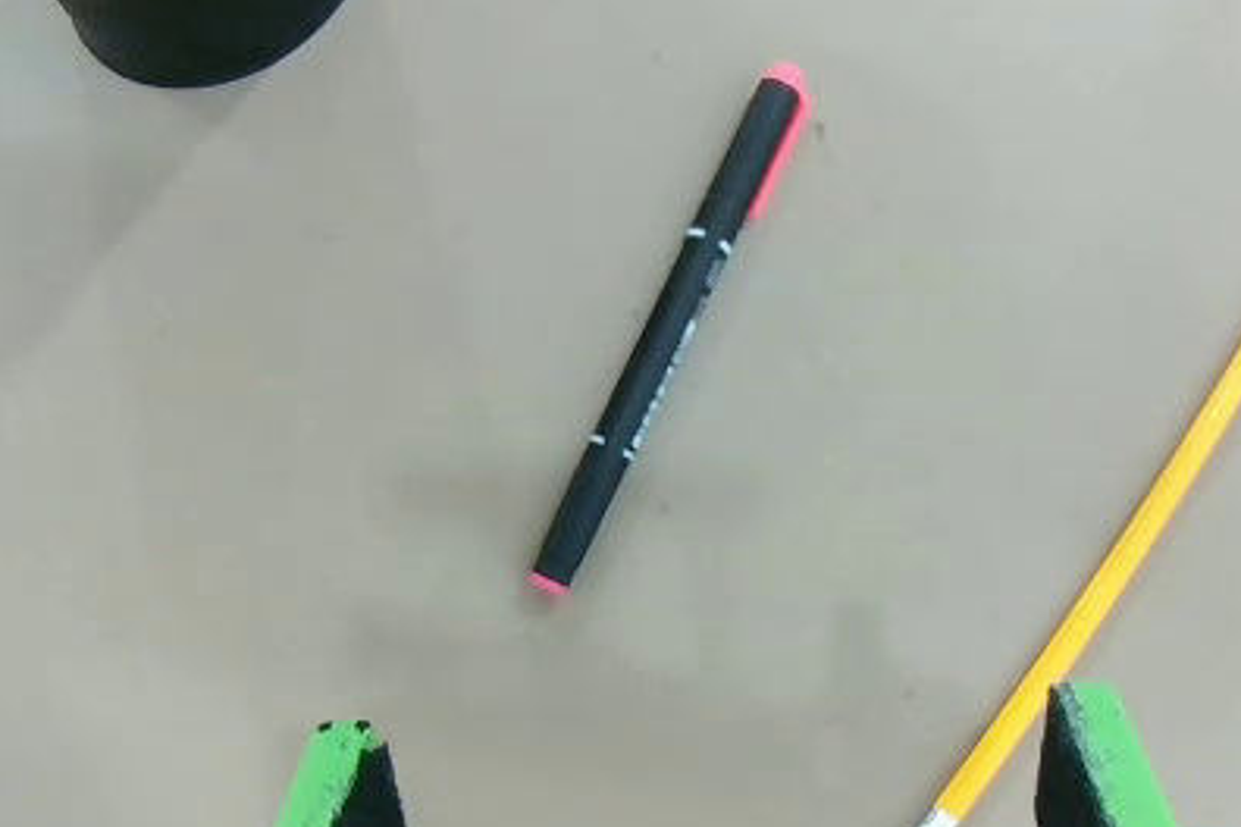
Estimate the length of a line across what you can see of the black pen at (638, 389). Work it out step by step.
True span ≈ 13.3 cm
Endpoints: (539, 589), (798, 71)
Span in the image = sqrt((798 - 539)^2 + (589 - 71)^2) = 579 px
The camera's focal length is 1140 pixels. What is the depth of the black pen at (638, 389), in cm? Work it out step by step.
Distance from the camera = focal length * true span / span in the image = 1140 * 13.3 / 579 = 26.2 cm
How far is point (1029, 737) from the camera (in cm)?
25.7
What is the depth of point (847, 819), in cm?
24.9
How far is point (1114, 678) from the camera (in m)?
0.260
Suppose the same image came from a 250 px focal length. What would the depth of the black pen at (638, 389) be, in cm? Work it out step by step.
Distance from the camera = focal length * true span / span in the image = 250 * 13.3 / 579 = 5.7 cm
